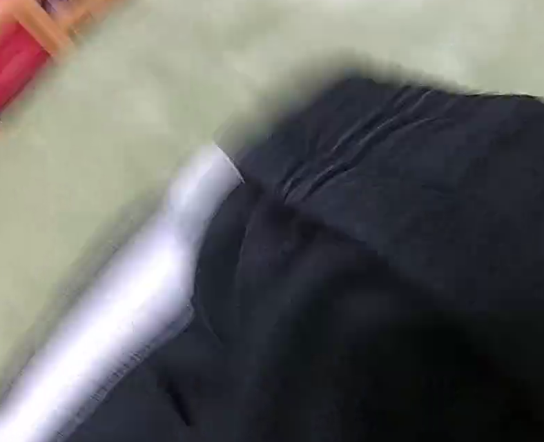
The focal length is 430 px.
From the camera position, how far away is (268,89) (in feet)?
0.864

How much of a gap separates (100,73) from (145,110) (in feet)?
0.862

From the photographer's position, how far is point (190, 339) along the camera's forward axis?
174mm

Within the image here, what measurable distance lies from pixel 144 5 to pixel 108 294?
27.00 inches

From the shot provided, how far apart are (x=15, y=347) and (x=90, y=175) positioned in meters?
0.155

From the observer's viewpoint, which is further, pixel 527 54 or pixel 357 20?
pixel 357 20

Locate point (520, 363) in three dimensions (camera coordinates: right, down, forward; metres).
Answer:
(0.056, 0.031, 0.080)

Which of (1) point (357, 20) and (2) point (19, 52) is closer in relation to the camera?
(1) point (357, 20)

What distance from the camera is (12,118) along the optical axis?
2.505ft

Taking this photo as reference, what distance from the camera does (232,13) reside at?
0.409m

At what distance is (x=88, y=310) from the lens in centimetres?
23.3

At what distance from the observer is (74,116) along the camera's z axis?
1.592ft

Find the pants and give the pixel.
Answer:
[421, 242]

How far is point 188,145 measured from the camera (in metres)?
0.271

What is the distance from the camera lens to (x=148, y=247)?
0.233m

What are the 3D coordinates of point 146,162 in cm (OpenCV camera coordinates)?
(-9.0, -4.3, 29.4)

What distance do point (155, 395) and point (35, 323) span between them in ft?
0.508

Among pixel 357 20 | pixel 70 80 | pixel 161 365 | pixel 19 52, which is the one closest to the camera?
pixel 161 365
